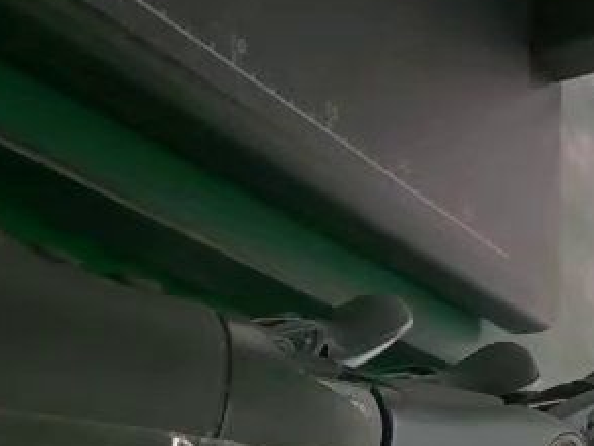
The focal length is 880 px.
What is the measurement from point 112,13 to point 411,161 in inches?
5.70

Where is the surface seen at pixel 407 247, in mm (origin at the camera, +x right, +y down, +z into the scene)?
(46, 10, 361)

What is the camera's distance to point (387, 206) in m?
0.344

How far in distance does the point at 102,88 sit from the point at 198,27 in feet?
0.111

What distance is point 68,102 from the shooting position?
0.919 ft

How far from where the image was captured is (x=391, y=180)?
0.347m

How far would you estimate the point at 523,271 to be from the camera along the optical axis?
1.390 feet

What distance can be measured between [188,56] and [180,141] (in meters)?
0.032

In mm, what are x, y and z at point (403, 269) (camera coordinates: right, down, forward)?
(46, 20, 379)

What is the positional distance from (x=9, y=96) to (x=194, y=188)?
6.8 cm

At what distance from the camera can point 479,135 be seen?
403 millimetres

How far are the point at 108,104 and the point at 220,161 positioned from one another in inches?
1.68

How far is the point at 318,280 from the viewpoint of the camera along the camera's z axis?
353 millimetres

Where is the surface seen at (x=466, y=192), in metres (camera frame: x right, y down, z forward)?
(0.076, -0.013, 0.391)

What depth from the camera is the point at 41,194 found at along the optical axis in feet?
0.939

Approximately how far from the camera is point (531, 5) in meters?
0.466

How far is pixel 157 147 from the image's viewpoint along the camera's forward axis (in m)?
0.302
